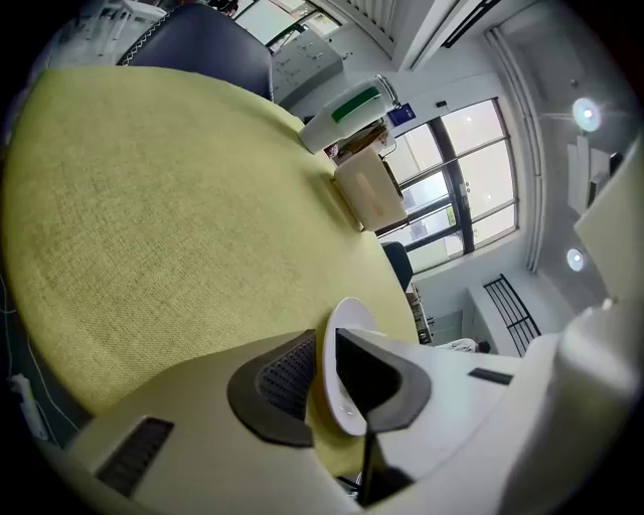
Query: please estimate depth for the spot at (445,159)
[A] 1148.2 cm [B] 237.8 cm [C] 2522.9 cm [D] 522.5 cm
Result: B
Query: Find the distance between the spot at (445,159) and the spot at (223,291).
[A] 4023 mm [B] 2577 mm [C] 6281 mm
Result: A
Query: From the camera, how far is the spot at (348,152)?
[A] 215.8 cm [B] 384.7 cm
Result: A
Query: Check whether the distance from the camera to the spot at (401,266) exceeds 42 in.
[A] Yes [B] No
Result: B
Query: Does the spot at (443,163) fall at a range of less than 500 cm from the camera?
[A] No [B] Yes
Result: B
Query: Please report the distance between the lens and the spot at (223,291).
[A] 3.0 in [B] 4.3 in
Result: A
